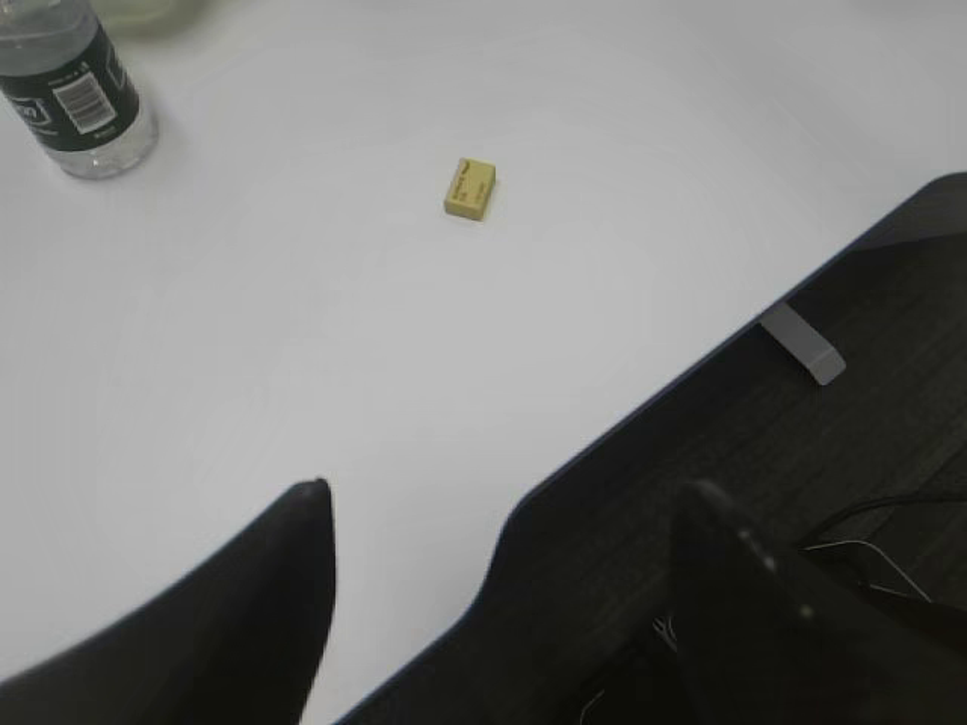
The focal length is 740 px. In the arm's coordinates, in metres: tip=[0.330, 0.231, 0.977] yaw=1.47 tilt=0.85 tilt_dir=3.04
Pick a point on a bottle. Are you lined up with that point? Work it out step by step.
Bottle: at (65, 82)
Going straight down, the gripper lands at: (490, 705)
Error right in the picture: about -0.198 m
Error up in the picture: about 0.236 m
Picture right, in the arm's axes = (cos(yaw), sin(yaw)) = (cos(1.47), sin(1.47)) = (0.101, 0.995)
Picture up, in the arm's axes = (-sin(yaw), cos(yaw)) = (-0.995, 0.101)
Move = error right * picture right + error up * picture up = -0.198 * (0.101, 0.995) + 0.236 * (-0.995, 0.101) = (-0.255, -0.173) m
New position = tip + move = (0.330, 0.231) + (-0.255, -0.173) = (0.075, 0.058) m
Length of the move = sqrt((-0.255)^2 + (-0.173)^2) = 0.308 m
Lined up (within 0.02 m)? 0.308 >= 0.02, so no
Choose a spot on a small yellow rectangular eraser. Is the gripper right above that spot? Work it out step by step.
Small yellow rectangular eraser: at (469, 197)
Going straight down, the gripper lands at: (490, 705)
Error right in the picture: about -0.014 m
Error up in the picture: about 0.225 m
Picture right, in the arm's axes = (cos(yaw), sin(yaw)) = (cos(1.47), sin(1.47)) = (0.101, 0.995)
Picture up, in the arm's axes = (-sin(yaw), cos(yaw)) = (-0.995, 0.101)
Move = error right * picture right + error up * picture up = -0.014 * (0.101, 0.995) + 0.225 * (-0.995, 0.101) = (-0.225, 0.009) m
New position = tip + move = (0.330, 0.231) + (-0.225, 0.009) = (0.105, 0.240) m
Length of the move = sqrt((-0.225)^2 + 0.009^2) = 0.225 m
Lined up (within 0.02 m)? 0.225 >= 0.02, so no
